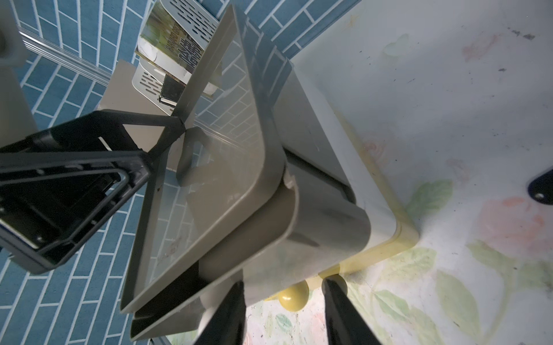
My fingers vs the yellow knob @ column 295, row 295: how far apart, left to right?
1.3 cm right
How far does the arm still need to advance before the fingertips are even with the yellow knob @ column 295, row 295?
Roughly 5.0 cm
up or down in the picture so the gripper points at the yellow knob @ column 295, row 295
Down
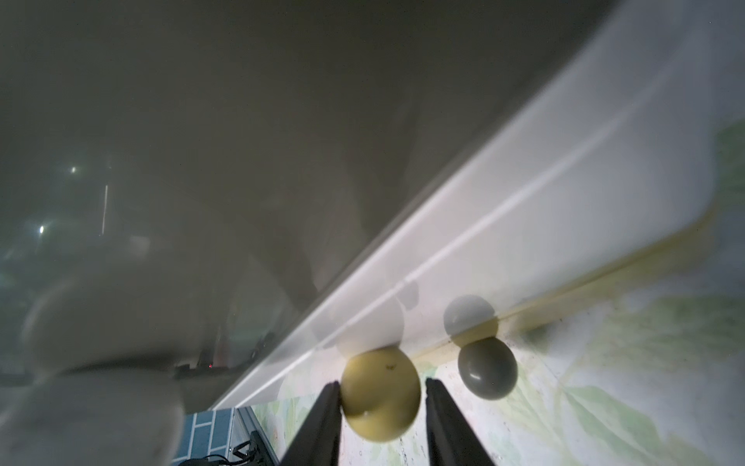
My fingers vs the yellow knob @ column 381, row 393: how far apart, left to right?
0.1 cm right
